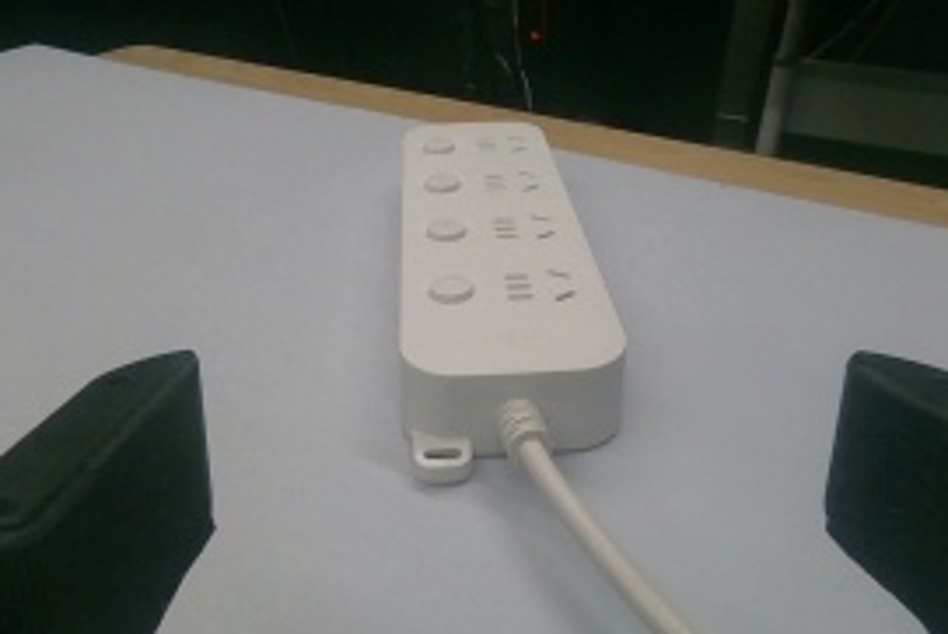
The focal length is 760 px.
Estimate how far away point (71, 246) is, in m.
0.348
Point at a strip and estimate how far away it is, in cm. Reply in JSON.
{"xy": [498, 281], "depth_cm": 25.2}
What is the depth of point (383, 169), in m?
0.411
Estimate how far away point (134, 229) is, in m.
0.362
